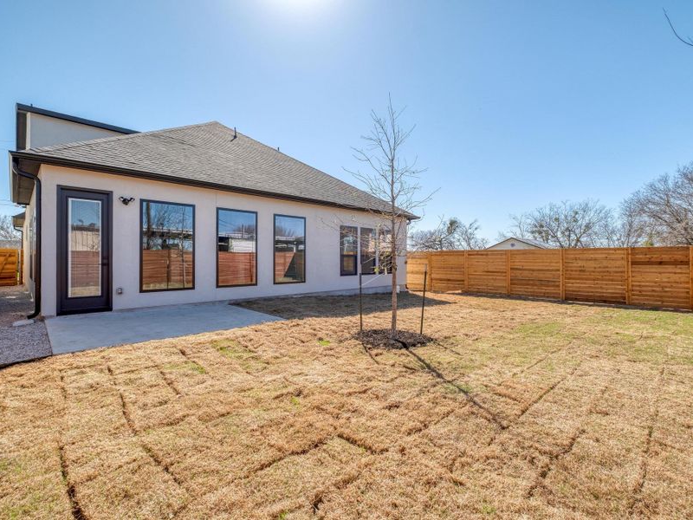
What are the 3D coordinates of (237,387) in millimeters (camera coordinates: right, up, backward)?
(-1022, -1204, -2994)

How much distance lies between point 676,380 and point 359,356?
3.34 meters

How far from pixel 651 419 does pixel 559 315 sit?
547 cm

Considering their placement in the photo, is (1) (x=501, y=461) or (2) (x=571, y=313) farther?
(2) (x=571, y=313)

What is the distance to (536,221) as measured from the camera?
31.2 m

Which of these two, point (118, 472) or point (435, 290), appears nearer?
point (118, 472)

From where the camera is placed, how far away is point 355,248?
10.6m

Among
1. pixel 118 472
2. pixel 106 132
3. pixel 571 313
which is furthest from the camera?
pixel 106 132

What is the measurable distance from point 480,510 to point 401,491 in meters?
0.39

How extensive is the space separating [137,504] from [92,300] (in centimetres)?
594

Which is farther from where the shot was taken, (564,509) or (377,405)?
(377,405)

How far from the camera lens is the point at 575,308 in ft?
27.8

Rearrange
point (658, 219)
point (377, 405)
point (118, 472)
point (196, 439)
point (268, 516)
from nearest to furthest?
point (268, 516) → point (118, 472) → point (196, 439) → point (377, 405) → point (658, 219)

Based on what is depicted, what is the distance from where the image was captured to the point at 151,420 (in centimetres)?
238

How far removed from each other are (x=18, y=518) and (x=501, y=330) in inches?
230

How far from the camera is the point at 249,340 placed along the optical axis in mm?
4583

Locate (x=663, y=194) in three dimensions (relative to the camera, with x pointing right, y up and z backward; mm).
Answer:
(18888, 3886, -18966)

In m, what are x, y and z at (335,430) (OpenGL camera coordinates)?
(-0.08, -1.21, -2.27)

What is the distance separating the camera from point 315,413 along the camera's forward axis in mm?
2509

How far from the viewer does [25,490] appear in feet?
5.49

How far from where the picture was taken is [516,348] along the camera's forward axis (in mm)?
4412

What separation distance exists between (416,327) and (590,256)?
24.0 ft

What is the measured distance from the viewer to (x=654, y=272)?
8.66 meters
